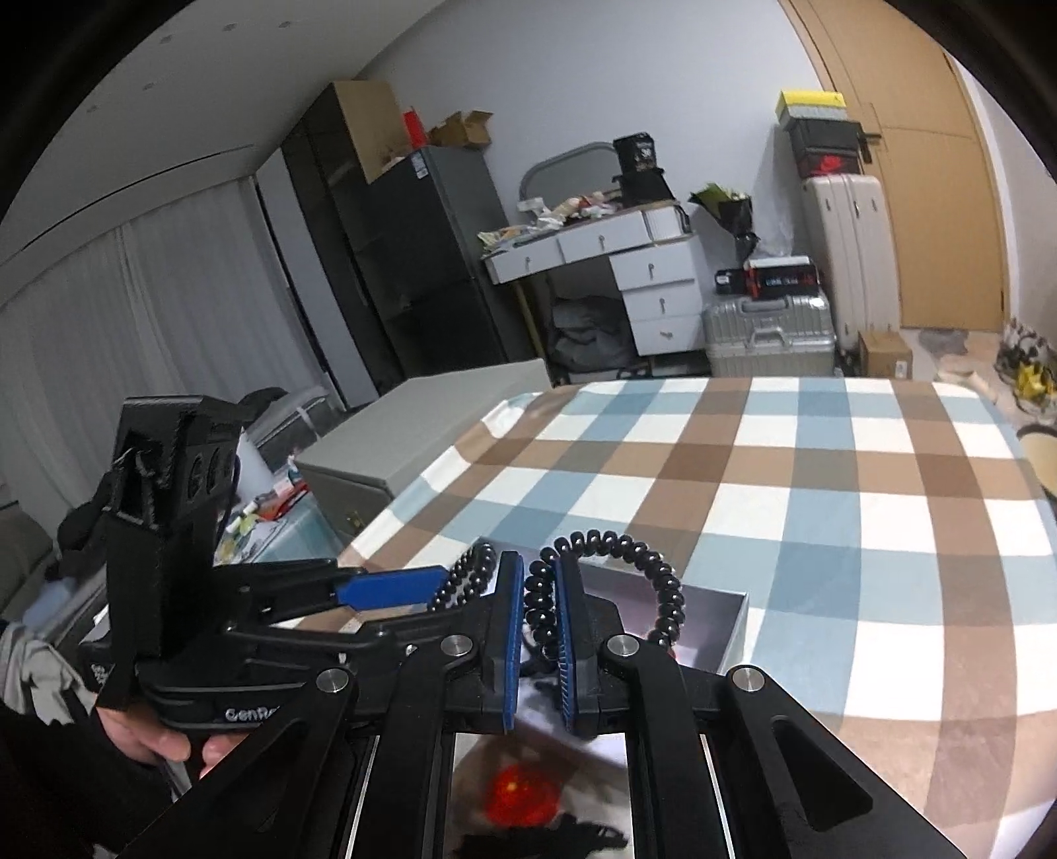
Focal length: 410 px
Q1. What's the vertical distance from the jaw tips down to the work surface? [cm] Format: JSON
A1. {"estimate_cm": 13.4}

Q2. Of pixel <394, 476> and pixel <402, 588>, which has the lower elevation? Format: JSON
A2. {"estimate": "pixel <394, 476>"}

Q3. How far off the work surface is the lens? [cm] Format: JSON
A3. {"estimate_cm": 22.4}

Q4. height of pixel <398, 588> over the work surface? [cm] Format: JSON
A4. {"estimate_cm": 10.7}

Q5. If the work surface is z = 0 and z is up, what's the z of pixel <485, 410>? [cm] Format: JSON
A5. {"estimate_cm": 3.3}

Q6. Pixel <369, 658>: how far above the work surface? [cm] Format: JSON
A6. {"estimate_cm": 13.3}

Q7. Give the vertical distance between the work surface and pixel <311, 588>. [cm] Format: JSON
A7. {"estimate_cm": 13.0}

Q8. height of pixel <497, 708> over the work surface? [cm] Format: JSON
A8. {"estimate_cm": 16.0}

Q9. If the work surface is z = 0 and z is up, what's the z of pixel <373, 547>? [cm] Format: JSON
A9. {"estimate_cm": 0.0}

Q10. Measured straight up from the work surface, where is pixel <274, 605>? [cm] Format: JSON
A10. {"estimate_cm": 13.8}

